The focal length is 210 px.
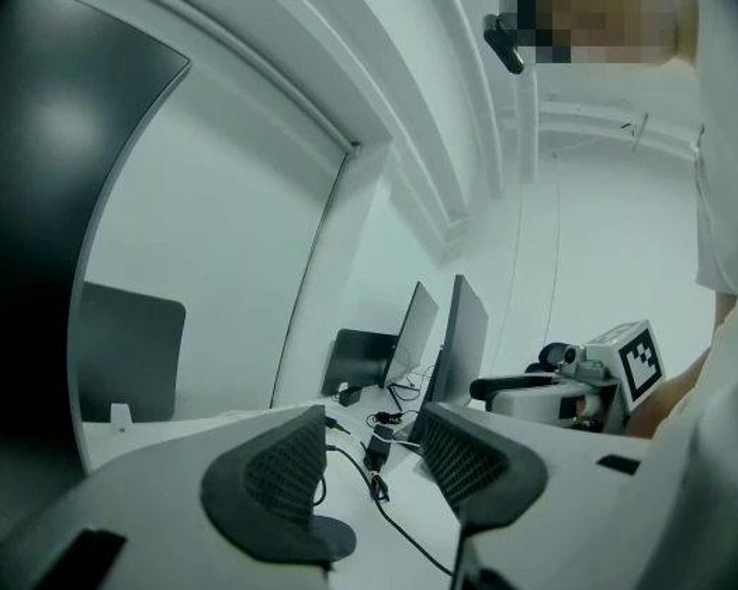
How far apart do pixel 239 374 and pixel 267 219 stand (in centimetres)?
53.9

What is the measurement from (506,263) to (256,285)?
1.575 meters

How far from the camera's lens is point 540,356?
0.991 metres

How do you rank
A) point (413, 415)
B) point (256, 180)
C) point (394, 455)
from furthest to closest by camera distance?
point (413, 415) > point (256, 180) > point (394, 455)

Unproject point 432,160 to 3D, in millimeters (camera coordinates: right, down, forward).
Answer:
(356, -772, 1076)

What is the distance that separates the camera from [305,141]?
68.9 centimetres

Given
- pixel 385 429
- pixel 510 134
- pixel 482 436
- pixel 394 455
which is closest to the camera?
pixel 482 436

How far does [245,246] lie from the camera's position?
0.609 metres

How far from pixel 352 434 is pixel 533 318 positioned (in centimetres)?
139.7

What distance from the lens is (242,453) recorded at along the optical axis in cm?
5.8

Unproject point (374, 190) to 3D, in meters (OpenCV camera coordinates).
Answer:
(0.020, -0.395, 0.755)

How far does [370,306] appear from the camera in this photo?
88.7cm

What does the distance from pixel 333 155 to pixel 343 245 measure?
0.421m

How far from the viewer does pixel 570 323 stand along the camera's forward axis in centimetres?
108.1

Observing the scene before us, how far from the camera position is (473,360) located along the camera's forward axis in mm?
548

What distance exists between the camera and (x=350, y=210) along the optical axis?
2.599 feet

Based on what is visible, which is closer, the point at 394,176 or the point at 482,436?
the point at 482,436

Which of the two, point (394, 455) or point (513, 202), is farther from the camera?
point (513, 202)

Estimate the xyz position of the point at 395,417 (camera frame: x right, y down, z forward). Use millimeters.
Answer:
(84, 393, 611)

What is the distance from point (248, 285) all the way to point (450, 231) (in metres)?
1.527

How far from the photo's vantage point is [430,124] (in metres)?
0.843

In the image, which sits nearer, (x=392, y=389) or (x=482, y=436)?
(x=482, y=436)

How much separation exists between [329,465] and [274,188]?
80.0cm
